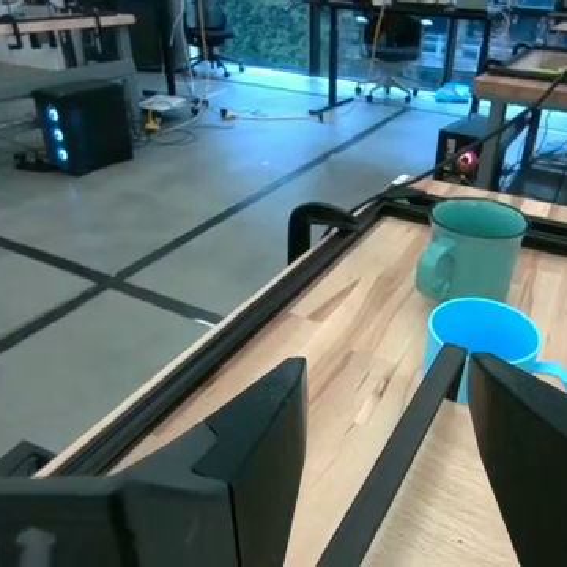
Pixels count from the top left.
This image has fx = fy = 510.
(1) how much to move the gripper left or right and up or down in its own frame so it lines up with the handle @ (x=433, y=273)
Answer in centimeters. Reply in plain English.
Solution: You'd move 9 centimetres to the right and 11 centimetres down.
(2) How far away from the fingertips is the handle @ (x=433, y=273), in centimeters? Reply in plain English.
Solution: Looks like 44 centimetres.
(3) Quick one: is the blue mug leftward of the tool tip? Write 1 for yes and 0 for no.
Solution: 0
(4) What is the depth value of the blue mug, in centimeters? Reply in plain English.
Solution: The camera is 43 centimetres from the blue mug.
